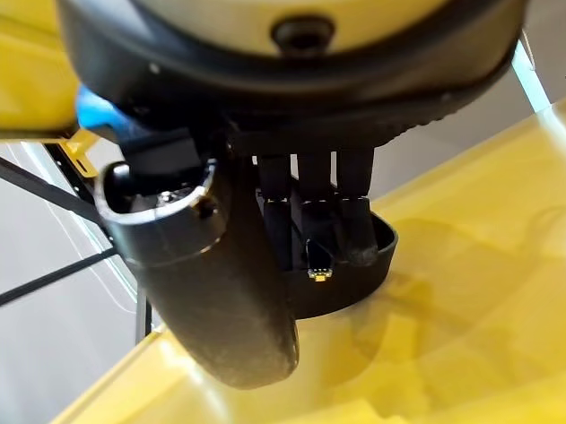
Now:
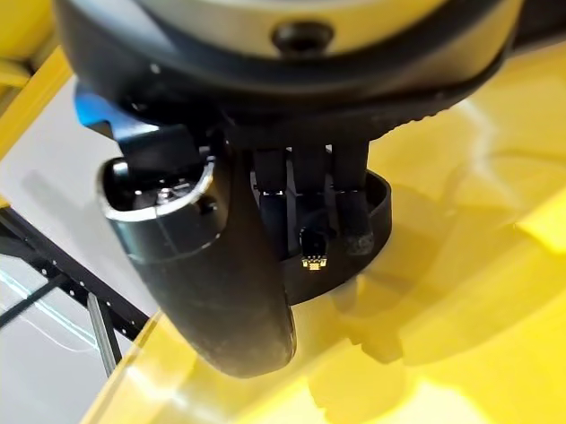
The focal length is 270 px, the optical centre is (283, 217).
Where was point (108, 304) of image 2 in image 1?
hidden
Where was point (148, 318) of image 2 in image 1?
hidden
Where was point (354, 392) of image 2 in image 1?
out of view
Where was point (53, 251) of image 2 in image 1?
hidden
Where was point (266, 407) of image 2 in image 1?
out of view
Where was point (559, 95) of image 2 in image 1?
out of view
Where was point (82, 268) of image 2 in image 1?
hidden
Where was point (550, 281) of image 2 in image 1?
out of view
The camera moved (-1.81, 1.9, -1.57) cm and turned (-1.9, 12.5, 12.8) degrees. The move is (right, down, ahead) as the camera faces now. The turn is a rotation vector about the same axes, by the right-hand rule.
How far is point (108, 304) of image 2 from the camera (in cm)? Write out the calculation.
Match in image 1: hidden, so can't triangulate
Depth by eye ≈ 51.4 cm
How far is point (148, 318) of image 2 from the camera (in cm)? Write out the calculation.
Match in image 1: hidden, so can't triangulate
Depth by eye ≈ 54.6 cm
